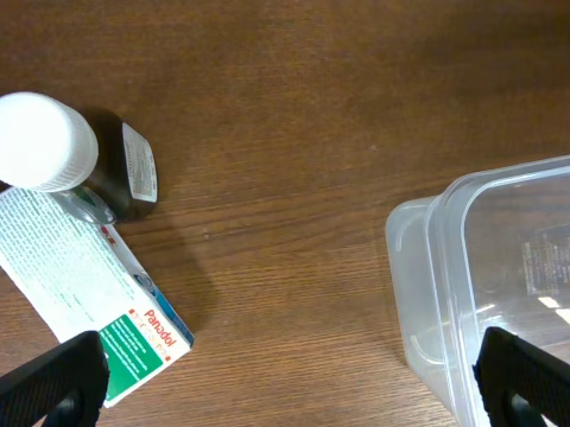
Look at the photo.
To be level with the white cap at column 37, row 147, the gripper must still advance 44 mm.
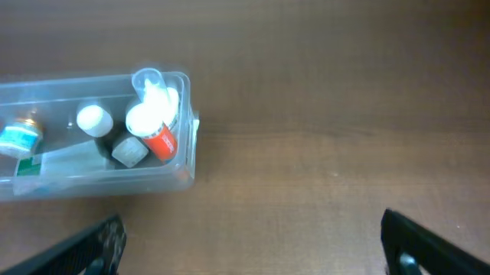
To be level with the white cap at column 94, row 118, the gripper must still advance 174 mm.
